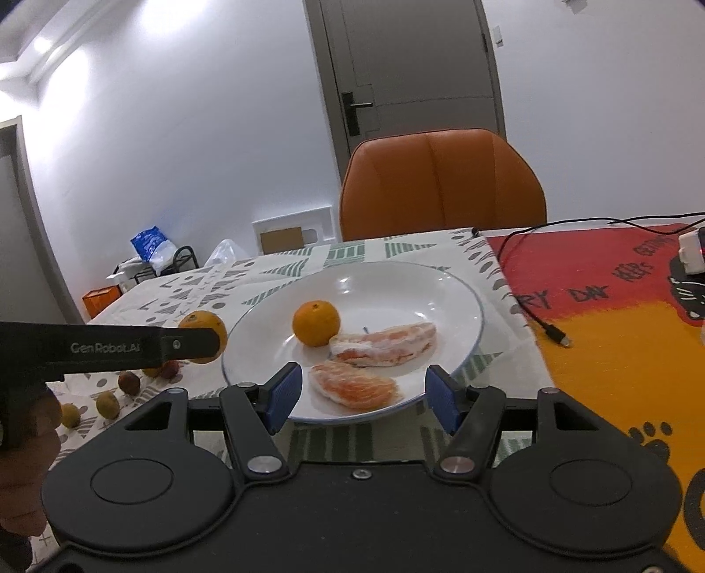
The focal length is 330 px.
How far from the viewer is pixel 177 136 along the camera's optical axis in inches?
61.65

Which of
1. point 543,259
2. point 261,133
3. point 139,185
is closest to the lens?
point 543,259

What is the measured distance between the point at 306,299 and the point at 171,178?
6.203 ft

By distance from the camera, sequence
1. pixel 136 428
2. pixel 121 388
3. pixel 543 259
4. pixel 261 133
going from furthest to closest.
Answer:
pixel 261 133 > pixel 543 259 > pixel 121 388 > pixel 136 428

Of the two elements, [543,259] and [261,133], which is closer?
[543,259]

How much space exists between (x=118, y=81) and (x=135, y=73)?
6.47 inches

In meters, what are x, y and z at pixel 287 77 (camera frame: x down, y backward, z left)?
(-1.104, -1.414, 0.384)

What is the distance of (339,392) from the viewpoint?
0.690 feet

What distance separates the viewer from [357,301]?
331mm

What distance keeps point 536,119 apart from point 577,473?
4.803 feet

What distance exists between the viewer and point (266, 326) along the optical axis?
299 mm

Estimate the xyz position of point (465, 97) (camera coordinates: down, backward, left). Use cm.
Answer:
(-98.5, -140.5, -52.3)

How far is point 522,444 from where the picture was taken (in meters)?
0.154

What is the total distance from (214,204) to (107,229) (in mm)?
1014

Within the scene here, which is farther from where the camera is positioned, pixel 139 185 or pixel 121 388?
pixel 139 185

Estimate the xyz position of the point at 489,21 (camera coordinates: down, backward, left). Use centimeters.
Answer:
(-136.3, -115.0, -64.4)

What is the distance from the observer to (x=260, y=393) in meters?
0.095

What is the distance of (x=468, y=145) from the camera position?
713mm

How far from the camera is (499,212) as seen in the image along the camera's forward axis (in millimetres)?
718

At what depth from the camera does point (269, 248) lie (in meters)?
1.799

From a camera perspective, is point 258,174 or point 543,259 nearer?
point 543,259

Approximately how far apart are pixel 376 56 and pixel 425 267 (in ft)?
5.080

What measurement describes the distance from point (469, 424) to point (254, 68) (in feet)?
6.197
